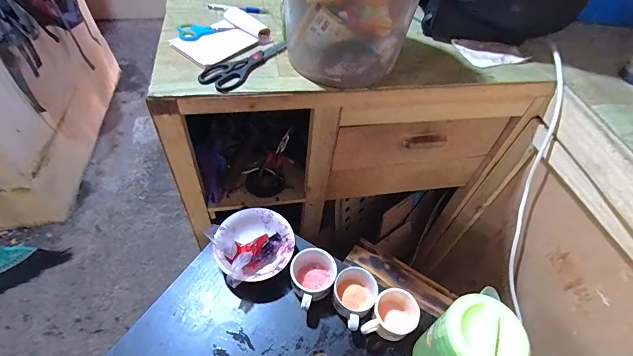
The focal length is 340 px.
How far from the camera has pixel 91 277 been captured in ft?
4.276

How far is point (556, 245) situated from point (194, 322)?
74.9cm

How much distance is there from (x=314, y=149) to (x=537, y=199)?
1.680 ft

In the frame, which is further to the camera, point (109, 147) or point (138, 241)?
point (109, 147)

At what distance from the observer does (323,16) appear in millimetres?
521

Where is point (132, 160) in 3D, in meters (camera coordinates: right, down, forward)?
(-0.894, -0.085, 1.668)

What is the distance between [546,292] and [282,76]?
28.99 inches

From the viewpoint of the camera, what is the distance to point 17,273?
1.265 metres

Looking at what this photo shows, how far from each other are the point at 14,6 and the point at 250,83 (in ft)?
3.879

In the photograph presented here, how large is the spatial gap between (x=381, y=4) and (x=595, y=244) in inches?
23.58

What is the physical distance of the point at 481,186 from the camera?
36.14 inches

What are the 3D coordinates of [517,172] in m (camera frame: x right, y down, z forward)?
(0.474, -0.014, 0.810)

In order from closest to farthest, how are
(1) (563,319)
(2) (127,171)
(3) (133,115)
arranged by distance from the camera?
1. (1) (563,319)
2. (2) (127,171)
3. (3) (133,115)

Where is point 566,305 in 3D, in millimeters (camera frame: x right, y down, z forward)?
(528, 270, 724)

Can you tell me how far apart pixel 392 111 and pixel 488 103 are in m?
0.210

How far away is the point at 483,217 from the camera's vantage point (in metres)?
0.938

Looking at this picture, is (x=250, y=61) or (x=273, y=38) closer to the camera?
(x=250, y=61)

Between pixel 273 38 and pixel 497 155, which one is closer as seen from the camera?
pixel 273 38

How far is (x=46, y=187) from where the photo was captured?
53.21 inches

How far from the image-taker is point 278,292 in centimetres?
67.3

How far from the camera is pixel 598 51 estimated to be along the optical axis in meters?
0.752

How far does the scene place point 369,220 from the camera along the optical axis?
1.092 m

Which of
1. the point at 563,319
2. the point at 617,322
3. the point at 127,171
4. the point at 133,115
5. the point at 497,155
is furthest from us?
the point at 133,115
